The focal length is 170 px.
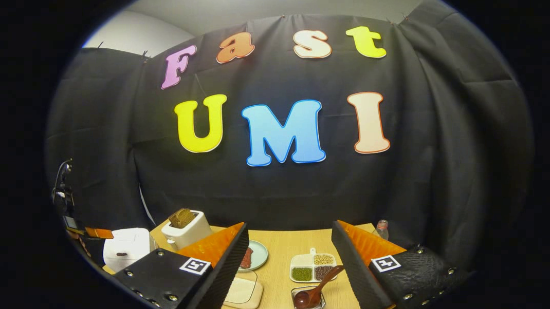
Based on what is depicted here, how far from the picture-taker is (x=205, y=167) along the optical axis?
0.77 meters

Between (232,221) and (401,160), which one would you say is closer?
(401,160)

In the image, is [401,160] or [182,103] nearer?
[401,160]

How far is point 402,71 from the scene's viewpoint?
1.751ft

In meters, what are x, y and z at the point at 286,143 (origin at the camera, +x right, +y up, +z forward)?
(0.049, 0.051, 0.702)

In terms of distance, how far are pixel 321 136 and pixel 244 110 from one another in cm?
36.3

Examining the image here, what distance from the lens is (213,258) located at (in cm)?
8.0

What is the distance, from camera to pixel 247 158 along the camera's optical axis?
0.73 metres

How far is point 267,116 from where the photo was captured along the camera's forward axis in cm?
70.4

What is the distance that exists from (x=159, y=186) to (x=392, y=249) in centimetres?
108.0

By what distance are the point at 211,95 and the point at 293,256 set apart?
88.5cm

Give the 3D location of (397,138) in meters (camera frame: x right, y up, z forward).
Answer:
(0.549, 0.082, 0.595)

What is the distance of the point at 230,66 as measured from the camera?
706mm

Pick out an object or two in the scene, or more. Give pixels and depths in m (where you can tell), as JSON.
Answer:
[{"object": "small bottle", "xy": [380, 229], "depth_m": 0.342}, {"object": "flat pale lidded container", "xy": [243, 292]}, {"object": "cooker", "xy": [126, 247]}]

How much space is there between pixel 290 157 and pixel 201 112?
0.51 meters

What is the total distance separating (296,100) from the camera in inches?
26.51

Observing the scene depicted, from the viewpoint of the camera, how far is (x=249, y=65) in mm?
691

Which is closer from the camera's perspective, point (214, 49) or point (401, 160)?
point (401, 160)
